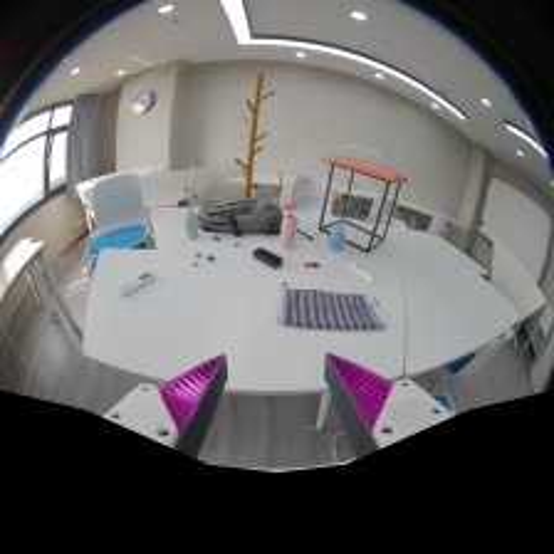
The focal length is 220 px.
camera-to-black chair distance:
no black chair in this image
the wooden coat tree at <253, 129> to the point at <424, 377> dist:
235.3 cm
pink bottle position in the image:
<290, 228>
the point at <270, 112> z-depth:
231.0 cm
distance the point at <364, 280> to the point at <157, 270>:
86.2 cm
white table (x, y):
<223, 317>
